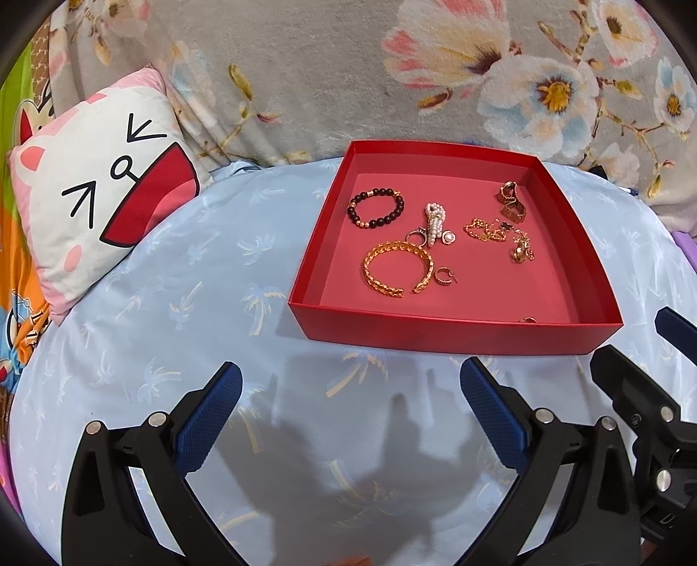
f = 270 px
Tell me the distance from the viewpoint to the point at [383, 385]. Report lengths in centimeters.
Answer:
about 16.5 centimeters
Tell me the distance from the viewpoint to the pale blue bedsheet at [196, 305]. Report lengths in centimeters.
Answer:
about 22.9 centimeters
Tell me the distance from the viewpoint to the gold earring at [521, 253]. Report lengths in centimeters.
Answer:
about 21.8 centimeters
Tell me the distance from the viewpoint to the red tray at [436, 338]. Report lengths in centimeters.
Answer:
about 15.8 centimeters
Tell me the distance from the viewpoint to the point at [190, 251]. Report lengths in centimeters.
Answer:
about 28.5 centimeters
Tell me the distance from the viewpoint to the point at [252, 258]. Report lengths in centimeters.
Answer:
about 26.4 centimeters
